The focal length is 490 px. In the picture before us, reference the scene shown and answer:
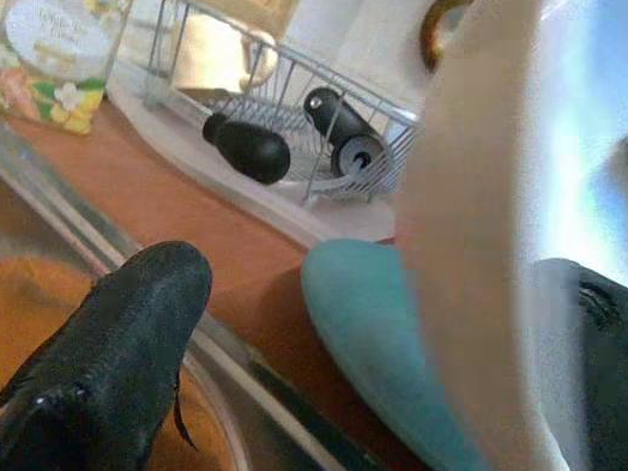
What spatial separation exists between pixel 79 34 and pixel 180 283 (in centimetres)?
32.6

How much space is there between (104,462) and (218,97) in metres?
0.47

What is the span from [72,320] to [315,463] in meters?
0.15

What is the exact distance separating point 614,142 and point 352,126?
471 millimetres

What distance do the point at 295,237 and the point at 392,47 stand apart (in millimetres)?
548

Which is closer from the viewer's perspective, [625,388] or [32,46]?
[625,388]

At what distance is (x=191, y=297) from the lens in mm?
91

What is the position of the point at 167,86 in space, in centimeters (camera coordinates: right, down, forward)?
(-15.0, -15.1, 48.7)

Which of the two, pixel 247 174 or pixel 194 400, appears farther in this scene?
pixel 247 174

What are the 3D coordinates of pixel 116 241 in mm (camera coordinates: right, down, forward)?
(-111, 3, 271)

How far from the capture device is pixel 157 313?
0.08 m

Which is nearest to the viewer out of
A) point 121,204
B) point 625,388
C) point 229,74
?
point 625,388

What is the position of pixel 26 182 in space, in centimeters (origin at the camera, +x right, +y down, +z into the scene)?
(-16.6, -3.0, 27.6)

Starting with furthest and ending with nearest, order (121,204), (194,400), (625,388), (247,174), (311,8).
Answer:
(311,8)
(247,174)
(121,204)
(194,400)
(625,388)

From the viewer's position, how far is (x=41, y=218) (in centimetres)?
26.1

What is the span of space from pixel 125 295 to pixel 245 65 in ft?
1.49

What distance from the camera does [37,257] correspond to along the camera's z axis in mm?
260

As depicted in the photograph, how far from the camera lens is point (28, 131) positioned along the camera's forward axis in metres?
0.34

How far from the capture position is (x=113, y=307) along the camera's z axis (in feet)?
0.23

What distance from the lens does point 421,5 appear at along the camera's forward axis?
0.78m

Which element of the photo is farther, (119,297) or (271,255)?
(271,255)

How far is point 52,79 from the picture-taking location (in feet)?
1.13

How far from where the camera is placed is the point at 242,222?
15.09 inches
